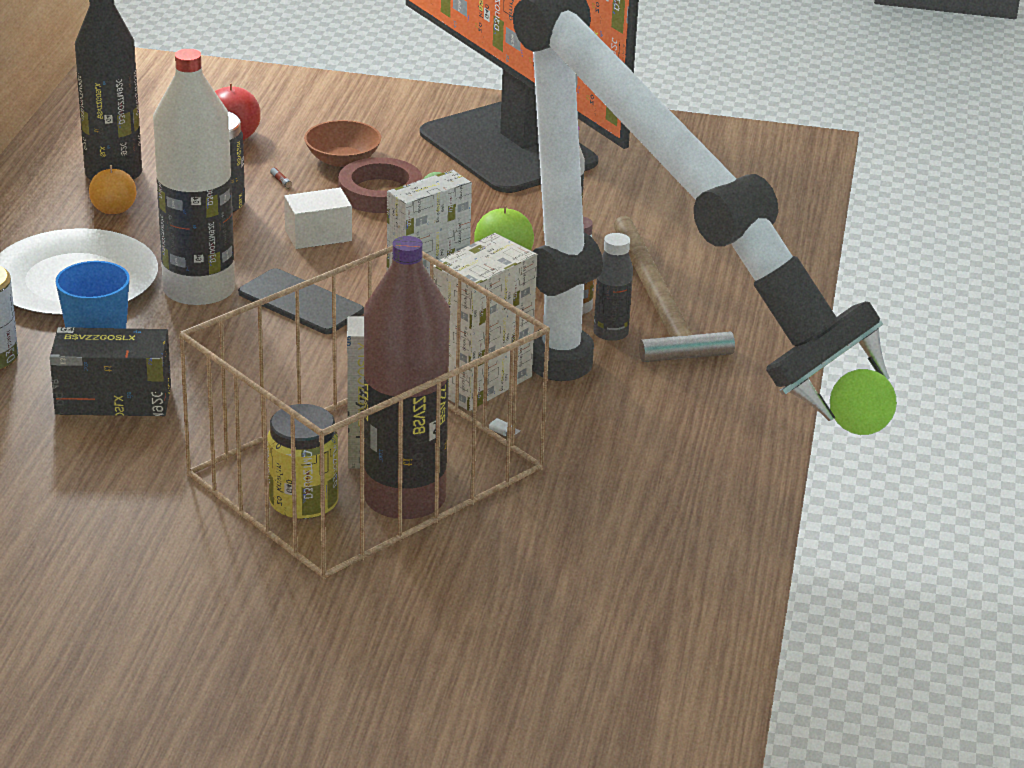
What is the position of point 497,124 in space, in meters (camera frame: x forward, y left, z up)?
(3.196, 0.020, 0.360)

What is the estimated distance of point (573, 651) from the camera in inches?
89.37

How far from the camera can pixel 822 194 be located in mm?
3078

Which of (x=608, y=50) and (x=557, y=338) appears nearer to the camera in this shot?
(x=608, y=50)

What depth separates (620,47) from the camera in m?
2.860

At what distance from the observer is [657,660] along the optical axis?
2263 millimetres

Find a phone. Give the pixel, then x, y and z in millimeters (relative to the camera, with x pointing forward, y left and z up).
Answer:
(309, 301), at (2790, 245, 100)

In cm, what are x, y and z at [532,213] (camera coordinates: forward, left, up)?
(300.8, -2.7, 22.2)

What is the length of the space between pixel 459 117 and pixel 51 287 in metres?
0.682

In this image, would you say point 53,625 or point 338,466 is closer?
point 53,625

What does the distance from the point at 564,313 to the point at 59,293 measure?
572 mm

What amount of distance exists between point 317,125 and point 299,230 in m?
0.280

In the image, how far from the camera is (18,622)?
2.279 meters

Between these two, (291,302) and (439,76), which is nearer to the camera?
(291,302)

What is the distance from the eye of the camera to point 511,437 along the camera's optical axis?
2544 millimetres

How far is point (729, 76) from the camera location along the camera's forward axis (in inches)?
195.73

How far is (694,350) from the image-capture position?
2712mm

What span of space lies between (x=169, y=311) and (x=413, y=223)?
13.15 inches

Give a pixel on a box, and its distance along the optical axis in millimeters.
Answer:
[508,283], 2573 millimeters
